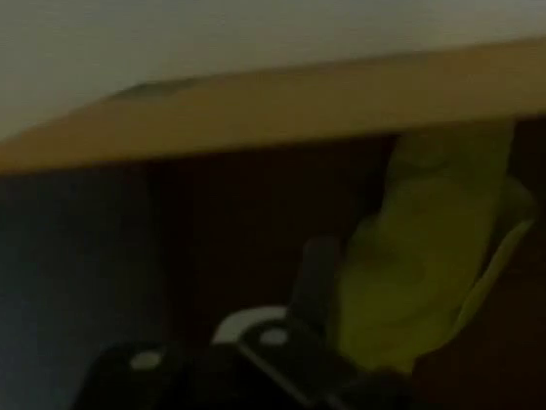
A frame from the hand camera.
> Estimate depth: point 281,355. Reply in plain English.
I'd say 11.3 cm.
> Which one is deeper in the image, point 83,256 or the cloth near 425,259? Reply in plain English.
I'd go with the cloth near 425,259.
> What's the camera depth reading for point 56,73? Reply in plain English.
Close to 52.3 cm.
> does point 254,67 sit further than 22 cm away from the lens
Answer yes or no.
yes
